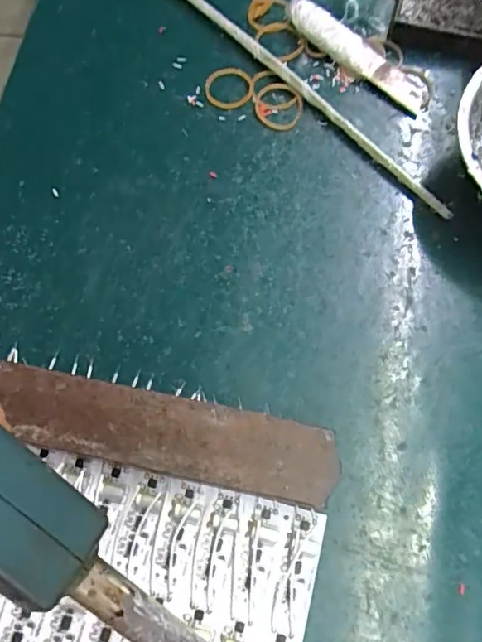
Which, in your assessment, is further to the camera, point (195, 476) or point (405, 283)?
point (405, 283)

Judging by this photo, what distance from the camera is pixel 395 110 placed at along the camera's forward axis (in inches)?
12.13

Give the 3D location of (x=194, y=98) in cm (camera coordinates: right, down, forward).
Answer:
(-2.8, -13.3, 31.7)

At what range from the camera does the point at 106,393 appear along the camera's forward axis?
0.777 feet

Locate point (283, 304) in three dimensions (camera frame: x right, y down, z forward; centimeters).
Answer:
(2.2, -0.8, 26.8)

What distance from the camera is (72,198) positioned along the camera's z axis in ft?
0.975

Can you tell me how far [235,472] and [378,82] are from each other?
0.239 metres

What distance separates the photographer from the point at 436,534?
0.748 feet

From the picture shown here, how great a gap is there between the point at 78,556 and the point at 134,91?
10.97 inches

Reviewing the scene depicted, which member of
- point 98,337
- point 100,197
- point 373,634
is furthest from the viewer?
point 100,197

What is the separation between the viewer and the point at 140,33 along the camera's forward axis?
338 millimetres

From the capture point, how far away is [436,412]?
0.247 metres

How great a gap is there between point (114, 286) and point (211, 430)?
97mm

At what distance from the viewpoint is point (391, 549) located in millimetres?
227

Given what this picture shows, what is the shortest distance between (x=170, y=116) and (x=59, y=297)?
0.420 ft

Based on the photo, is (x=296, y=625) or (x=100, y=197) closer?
(x=296, y=625)

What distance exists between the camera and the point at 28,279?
0.920 ft

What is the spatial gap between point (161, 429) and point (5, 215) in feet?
0.513

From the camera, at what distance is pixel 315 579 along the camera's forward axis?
0.730ft

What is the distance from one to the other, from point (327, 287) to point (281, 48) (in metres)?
0.162

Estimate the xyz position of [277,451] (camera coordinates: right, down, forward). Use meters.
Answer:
(0.016, 0.057, 0.226)

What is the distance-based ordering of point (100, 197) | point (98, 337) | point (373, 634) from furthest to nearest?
point (100, 197)
point (98, 337)
point (373, 634)

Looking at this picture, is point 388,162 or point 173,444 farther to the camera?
point 388,162
